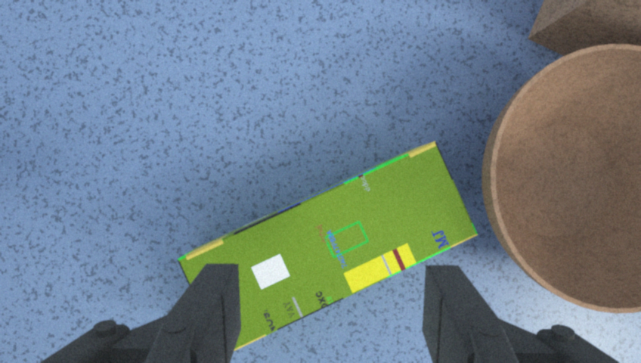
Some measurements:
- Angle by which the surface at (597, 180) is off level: 0°
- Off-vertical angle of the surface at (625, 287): 20°
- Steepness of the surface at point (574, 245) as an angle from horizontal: 46°
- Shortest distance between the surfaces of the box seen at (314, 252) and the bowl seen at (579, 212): 7 millimetres
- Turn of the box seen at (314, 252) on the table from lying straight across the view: 25°
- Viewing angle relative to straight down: 4°
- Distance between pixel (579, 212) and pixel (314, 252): 146 millimetres
